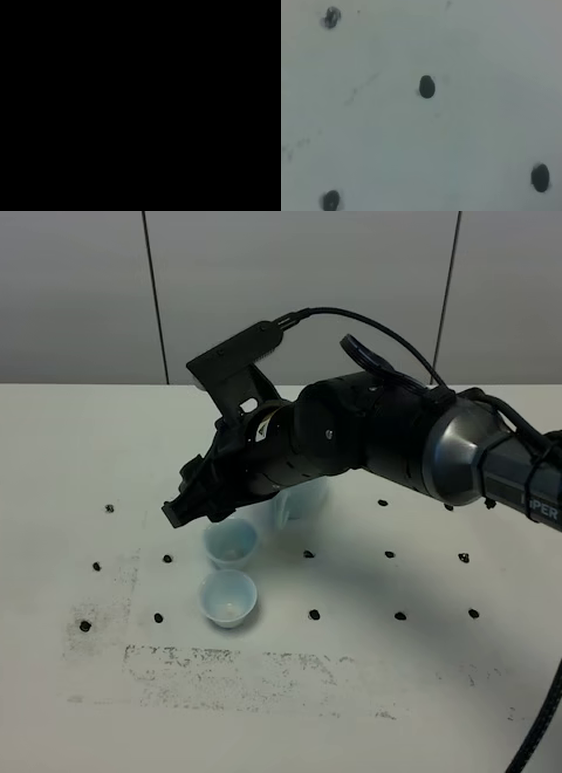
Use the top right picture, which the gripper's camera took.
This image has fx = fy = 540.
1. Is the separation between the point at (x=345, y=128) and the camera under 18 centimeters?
no
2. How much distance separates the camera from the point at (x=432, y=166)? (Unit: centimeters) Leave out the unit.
25.4
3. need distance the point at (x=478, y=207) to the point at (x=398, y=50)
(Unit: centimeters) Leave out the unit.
8.9
